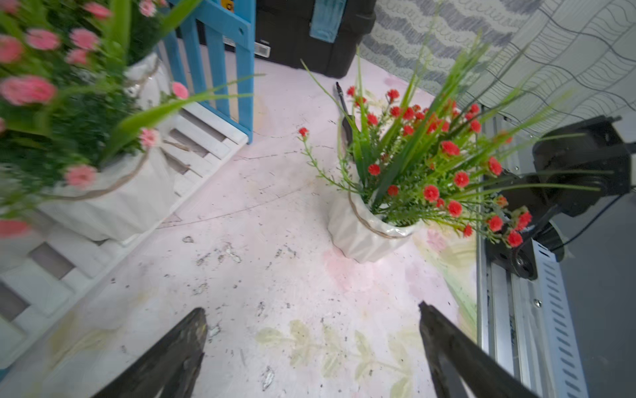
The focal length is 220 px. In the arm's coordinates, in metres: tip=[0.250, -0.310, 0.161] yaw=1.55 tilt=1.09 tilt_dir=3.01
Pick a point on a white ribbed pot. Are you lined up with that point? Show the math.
White ribbed pot: pixel (365, 238)
Going straight down, the gripper lands at: (283, 342)
Error right in the image ≈ 0.071 m
Error up in the image ≈ 0.081 m
Image right, in the arm's axes = (cos(yaw), sin(yaw)) = (cos(1.55), sin(1.55)) = (0.021, 1.000)
Image up, in the arm's axes = (-sin(yaw), cos(yaw)) = (-1.000, 0.021)
Move = error right × image right + error up × image up = 0.071 × (0.021, 1.000) + 0.081 × (-1.000, 0.021) = (-0.080, 0.073) m
New position = tip + move = (0.250, -0.310) + (-0.080, 0.073) = (0.170, -0.237) m
Length of the move = √((-0.080)² + 0.073²) = 0.108 m
Lined up (within 0.02 m)? 0.108 ≥ 0.02, so no
